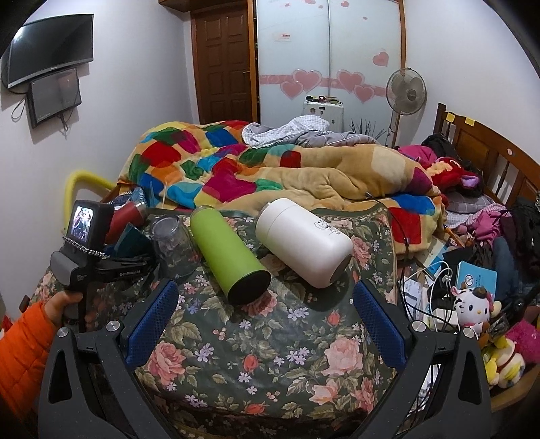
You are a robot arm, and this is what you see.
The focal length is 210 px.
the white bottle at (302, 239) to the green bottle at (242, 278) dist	9.0cm.
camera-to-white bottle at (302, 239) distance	26.6cm.
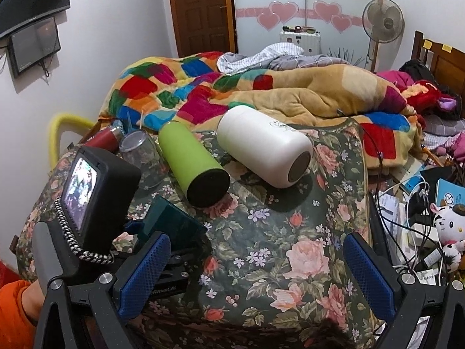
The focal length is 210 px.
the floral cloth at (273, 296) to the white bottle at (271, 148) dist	17.7cm.
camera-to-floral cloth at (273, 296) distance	20.3cm.
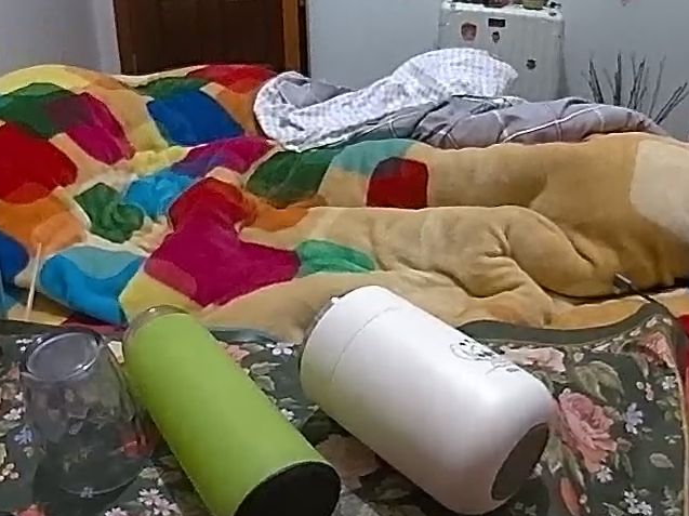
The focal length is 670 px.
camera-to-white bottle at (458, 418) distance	32.2cm.
